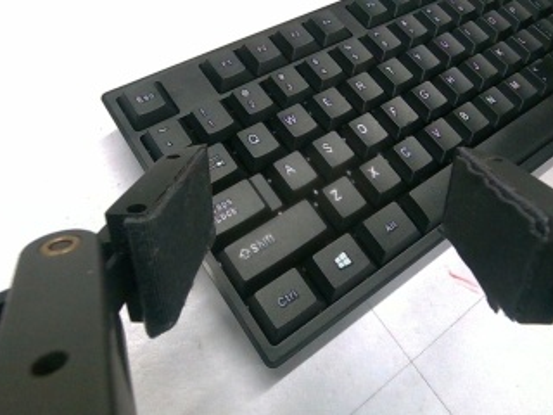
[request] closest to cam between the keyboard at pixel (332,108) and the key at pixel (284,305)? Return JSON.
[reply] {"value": "key"}
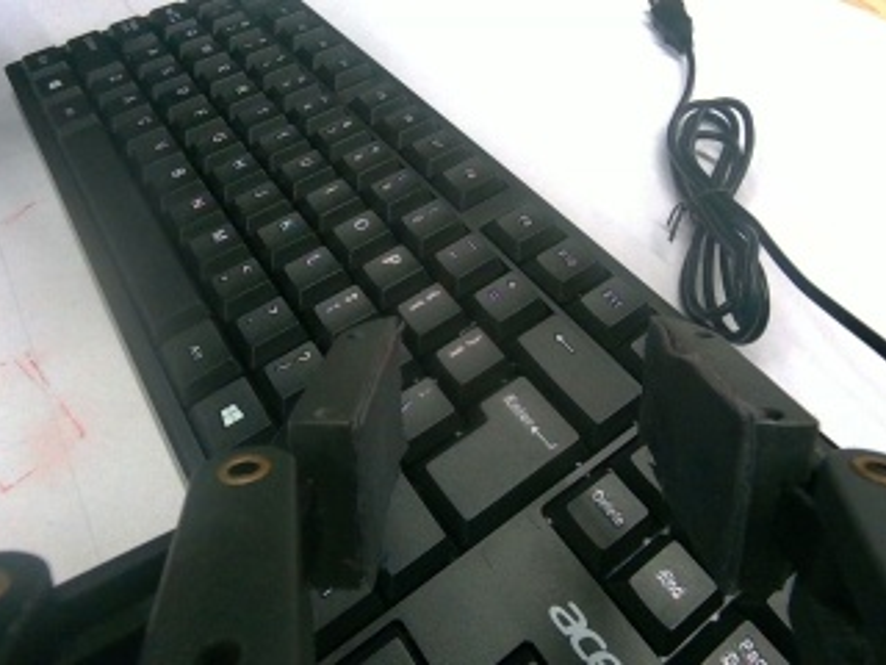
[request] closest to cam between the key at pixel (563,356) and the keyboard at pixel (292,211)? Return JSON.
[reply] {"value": "key"}
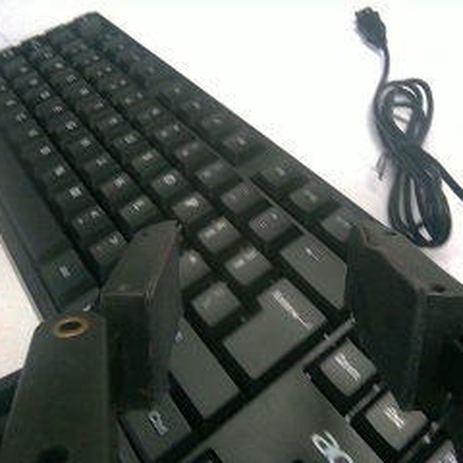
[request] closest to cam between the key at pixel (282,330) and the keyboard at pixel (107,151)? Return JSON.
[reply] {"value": "key"}
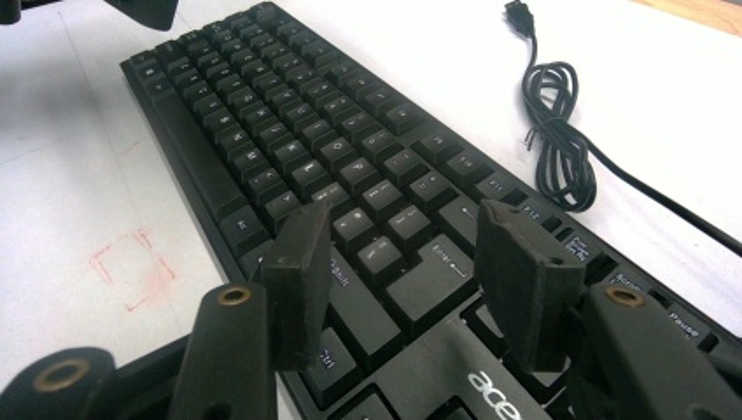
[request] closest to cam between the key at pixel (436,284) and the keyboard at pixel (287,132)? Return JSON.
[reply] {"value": "key"}
